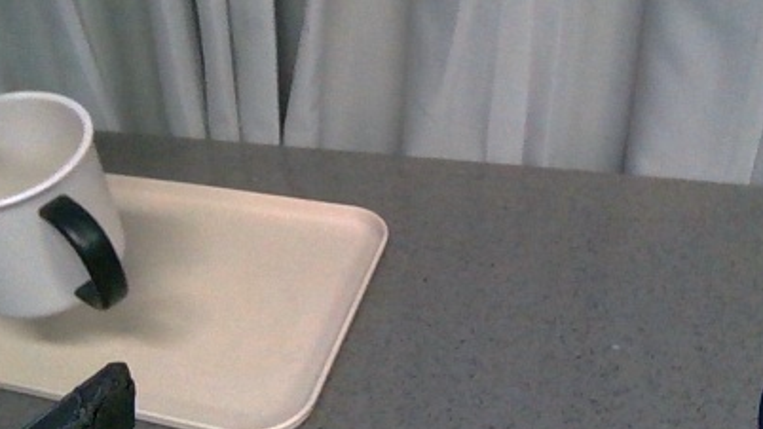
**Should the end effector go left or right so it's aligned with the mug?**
left

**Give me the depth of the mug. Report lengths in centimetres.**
37.6

